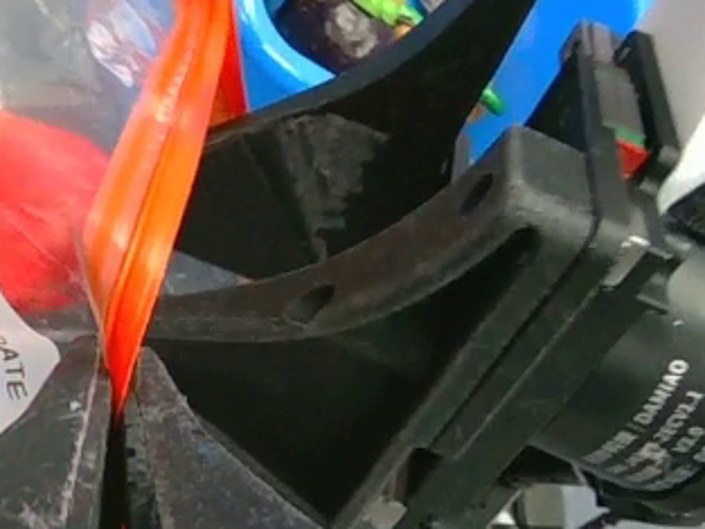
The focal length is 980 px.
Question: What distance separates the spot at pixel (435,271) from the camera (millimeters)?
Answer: Somewhere near 149 mm.

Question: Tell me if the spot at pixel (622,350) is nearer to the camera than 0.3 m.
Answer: Yes

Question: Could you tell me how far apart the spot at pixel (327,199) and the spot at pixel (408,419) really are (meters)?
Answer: 0.082 m or so.

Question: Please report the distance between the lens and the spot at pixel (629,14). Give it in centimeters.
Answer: Approximately 60.8 cm.

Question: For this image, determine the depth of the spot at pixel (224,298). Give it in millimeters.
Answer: I'd say 174 mm.

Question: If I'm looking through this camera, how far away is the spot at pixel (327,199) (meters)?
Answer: It's 0.239 m away.

